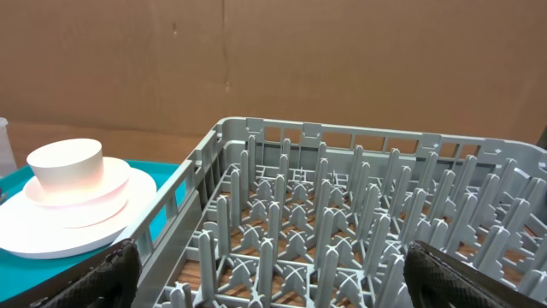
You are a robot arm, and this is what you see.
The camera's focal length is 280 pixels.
To move away from the teal tray at (26,272), should the gripper go up or down in the image?
up

If the camera stays put, does the teal tray at (26,272) need to go right or left to end up horizontally centred?
right

In the picture, would the teal tray at (26,272) be moved right or left to get to the dish rack at (299,217)?
right

